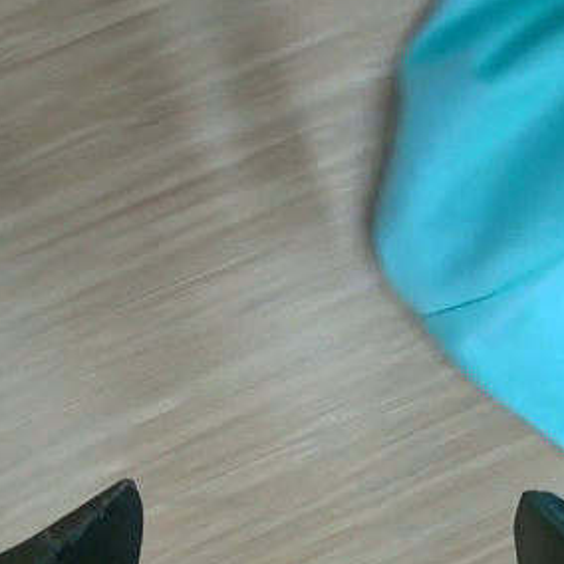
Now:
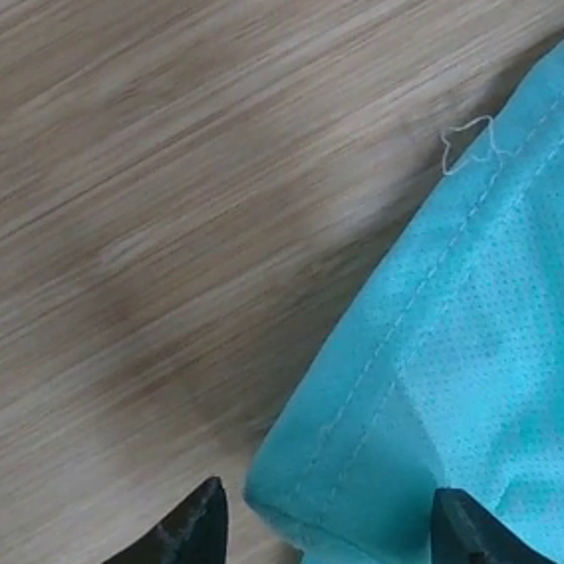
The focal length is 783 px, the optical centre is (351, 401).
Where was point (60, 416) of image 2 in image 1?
out of view
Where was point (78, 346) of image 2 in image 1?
out of view
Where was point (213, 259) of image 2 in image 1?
out of view
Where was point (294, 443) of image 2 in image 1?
out of view
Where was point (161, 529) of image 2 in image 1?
on the gripper
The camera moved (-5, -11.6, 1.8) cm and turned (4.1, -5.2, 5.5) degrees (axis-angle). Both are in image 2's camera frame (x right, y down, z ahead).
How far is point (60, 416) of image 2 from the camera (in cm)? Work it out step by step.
In image 1: out of view, so can't triangulate
Depth ≈ 15.8 cm
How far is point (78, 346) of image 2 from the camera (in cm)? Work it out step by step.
In image 1: out of view, so can't triangulate
Depth ≈ 15.4 cm
